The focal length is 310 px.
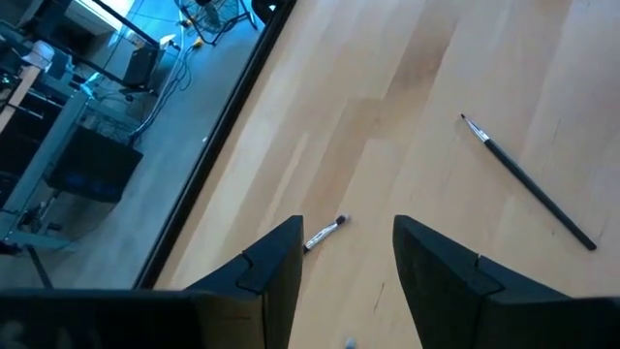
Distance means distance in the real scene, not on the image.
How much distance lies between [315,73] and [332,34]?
0.065 meters

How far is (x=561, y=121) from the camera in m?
0.242

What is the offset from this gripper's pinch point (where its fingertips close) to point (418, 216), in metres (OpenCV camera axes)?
(0.082, 0.015, 0.165)

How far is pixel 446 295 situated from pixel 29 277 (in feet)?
11.811

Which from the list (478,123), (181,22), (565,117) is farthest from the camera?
(181,22)

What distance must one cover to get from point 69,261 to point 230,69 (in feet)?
6.736

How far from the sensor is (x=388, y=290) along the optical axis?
26.2 cm

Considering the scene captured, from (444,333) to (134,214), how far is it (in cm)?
259.9

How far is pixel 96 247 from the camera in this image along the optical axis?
2.401 meters

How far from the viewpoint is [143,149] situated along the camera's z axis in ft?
8.616

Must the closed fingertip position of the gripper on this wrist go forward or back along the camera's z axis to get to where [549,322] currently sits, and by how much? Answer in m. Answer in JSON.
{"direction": "back", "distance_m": 0.068}

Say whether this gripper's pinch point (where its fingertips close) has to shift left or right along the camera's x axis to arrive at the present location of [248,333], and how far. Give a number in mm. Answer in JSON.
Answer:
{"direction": "left", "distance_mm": 21}

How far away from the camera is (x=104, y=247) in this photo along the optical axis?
2.336 metres

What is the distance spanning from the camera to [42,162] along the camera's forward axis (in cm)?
230.3

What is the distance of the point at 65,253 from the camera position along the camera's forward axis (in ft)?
8.686

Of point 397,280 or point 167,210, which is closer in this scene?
point 397,280

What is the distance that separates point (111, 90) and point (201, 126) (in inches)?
63.29

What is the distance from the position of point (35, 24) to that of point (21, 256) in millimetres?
1959

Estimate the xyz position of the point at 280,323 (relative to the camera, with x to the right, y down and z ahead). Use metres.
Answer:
(-0.008, 0.036, 0.077)

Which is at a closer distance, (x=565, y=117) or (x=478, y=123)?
(x=565, y=117)

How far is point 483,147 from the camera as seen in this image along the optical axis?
266 mm

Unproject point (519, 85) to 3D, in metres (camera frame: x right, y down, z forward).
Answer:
(0.180, -0.080, 0.271)

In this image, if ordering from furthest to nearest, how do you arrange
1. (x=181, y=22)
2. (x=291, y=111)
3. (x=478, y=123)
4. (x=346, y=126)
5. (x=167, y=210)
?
(x=181, y=22) → (x=167, y=210) → (x=291, y=111) → (x=346, y=126) → (x=478, y=123)

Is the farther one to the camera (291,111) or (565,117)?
(291,111)

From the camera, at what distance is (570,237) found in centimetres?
21.1

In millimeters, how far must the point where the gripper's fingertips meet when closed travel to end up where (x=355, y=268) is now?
190

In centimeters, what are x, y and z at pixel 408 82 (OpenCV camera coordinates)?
(10.2, -10.2, 33.7)
